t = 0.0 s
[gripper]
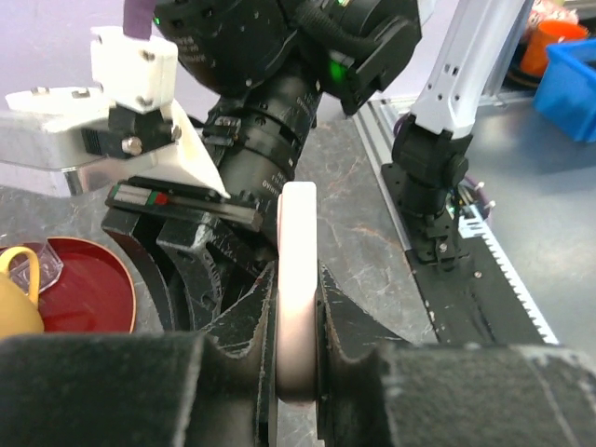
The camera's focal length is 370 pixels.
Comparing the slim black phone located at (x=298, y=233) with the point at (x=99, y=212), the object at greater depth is the point at (x=99, y=212).
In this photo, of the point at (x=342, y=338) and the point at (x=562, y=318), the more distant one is the point at (x=562, y=318).
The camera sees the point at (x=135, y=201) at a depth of 16.2 cm.
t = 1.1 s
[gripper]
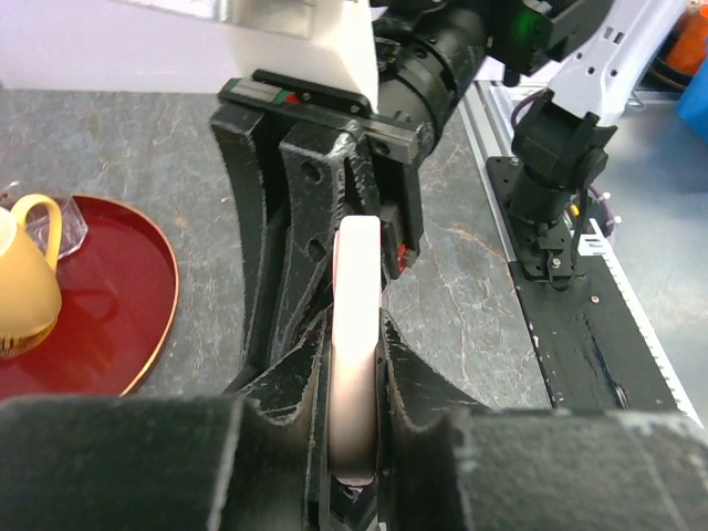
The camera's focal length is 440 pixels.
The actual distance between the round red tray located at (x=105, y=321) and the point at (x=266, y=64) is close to 35.0 cm.
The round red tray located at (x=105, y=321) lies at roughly 40.6 cm from the camera.
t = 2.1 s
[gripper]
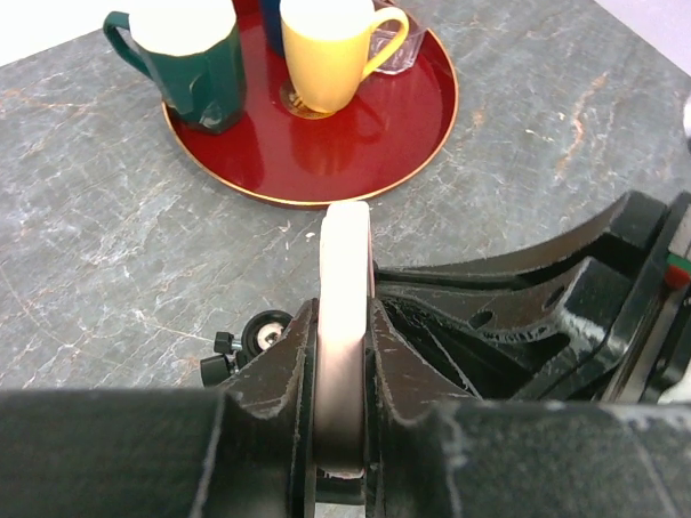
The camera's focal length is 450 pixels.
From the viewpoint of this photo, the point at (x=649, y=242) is 11.5 cm away.
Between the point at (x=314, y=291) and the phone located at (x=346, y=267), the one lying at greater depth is the point at (x=314, y=291).
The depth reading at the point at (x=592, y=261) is 11.0 cm.
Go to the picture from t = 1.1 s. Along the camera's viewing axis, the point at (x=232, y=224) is 49.4 cm out.
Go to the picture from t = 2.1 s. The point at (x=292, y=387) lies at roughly 8.2 cm from the camera.
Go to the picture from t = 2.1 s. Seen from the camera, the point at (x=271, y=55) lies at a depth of 49.6 cm.
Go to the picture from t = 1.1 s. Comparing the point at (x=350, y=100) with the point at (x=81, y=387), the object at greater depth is the point at (x=81, y=387).
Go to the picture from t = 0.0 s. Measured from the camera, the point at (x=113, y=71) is 10.1 cm away.
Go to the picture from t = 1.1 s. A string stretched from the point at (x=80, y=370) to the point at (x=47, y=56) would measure 52.8 cm.
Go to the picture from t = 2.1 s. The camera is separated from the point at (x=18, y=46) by 48.5 cm.
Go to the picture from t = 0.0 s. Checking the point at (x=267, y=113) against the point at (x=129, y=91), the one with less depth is the point at (x=129, y=91).
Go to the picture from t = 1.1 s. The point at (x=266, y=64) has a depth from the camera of 15.1 cm.
